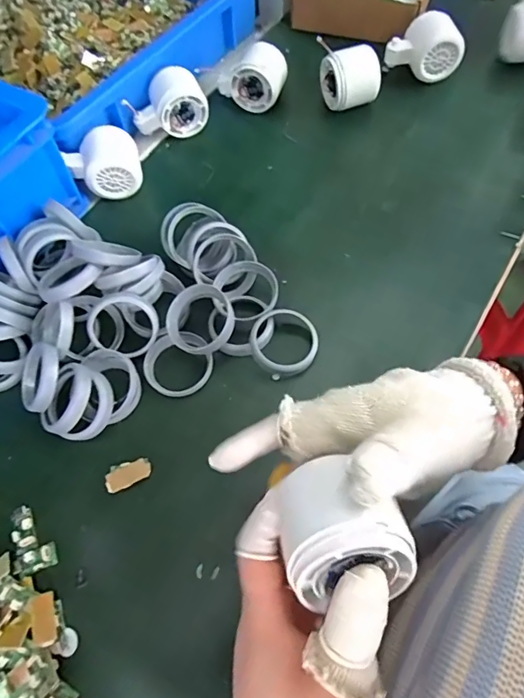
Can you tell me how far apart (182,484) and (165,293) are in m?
0.185

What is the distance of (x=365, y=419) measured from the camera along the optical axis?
252 millimetres

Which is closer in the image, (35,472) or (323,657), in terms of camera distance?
(323,657)

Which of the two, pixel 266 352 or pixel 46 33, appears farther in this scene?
pixel 46 33

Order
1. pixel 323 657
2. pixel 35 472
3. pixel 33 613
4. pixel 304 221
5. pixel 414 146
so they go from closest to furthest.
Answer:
1. pixel 323 657
2. pixel 33 613
3. pixel 35 472
4. pixel 304 221
5. pixel 414 146

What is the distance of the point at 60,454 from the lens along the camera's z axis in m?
0.385

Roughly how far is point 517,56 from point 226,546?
63.7 centimetres

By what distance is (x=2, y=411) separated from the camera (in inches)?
16.14

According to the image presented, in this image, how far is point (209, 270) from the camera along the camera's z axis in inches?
17.77

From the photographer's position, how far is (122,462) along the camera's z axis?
377 mm

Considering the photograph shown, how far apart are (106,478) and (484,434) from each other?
0.899ft

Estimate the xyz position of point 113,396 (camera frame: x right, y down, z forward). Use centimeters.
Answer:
(-12.6, 4.0, 40.0)

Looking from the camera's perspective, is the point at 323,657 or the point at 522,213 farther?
the point at 522,213

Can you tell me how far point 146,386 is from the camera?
15.98 inches

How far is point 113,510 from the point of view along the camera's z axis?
1.179 feet

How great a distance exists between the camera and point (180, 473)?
1.229 feet

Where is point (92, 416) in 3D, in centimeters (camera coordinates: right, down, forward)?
(-14.3, 5.7, 39.7)

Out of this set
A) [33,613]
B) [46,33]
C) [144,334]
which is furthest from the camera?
[46,33]

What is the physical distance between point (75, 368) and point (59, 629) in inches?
7.51

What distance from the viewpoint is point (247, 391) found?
40.8cm

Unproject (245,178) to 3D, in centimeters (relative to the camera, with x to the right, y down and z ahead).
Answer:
(-1.8, -19.1, 52.6)

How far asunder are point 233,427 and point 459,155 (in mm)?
394

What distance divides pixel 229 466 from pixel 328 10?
2.055 ft
